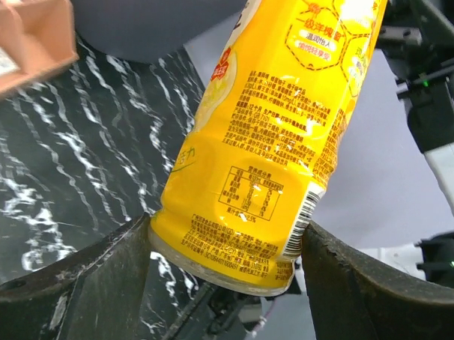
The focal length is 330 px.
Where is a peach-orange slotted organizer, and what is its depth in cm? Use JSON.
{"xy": [13, 26], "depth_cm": 35.1}
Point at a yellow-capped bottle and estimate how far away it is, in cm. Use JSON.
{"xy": [255, 165], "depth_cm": 11.5}
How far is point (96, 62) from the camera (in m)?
0.529
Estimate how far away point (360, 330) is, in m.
0.072
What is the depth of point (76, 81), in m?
0.488
